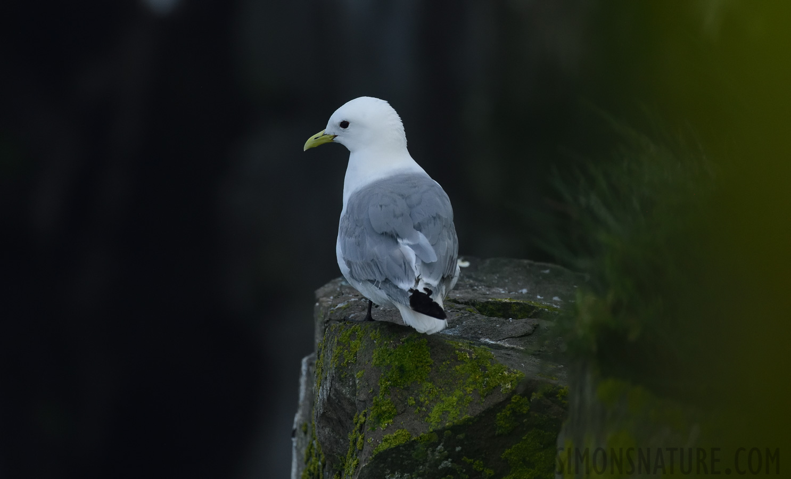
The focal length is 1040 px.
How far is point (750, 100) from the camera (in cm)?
89.4
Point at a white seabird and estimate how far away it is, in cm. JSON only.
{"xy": [392, 217], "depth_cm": 121.0}
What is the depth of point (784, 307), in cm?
84.7
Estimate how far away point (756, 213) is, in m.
0.87
